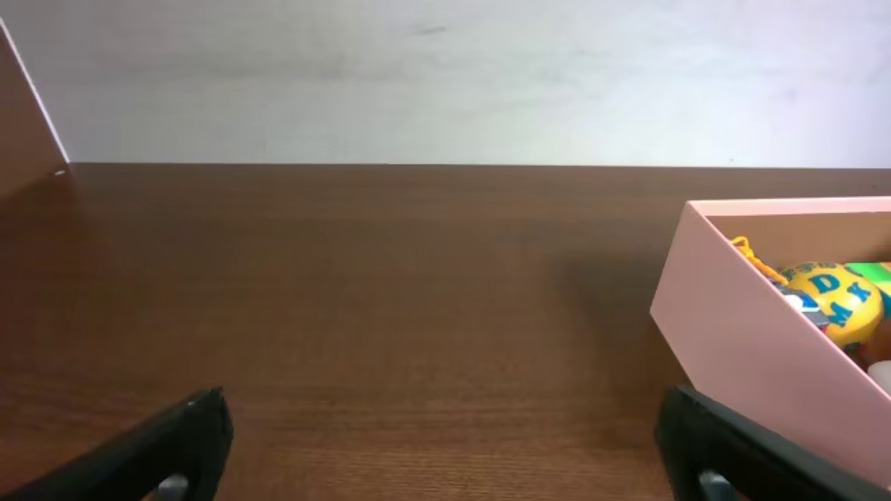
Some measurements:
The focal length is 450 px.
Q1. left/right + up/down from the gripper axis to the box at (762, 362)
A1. Right 174 mm and down 91 mm

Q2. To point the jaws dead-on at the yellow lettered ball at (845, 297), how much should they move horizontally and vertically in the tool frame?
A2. Right 262 mm and down 84 mm

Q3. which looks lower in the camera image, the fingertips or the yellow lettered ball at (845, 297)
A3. The fingertips

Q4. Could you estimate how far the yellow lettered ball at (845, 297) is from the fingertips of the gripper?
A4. 329 mm

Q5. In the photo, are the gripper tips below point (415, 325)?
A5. Yes

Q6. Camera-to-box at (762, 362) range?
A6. 246 mm

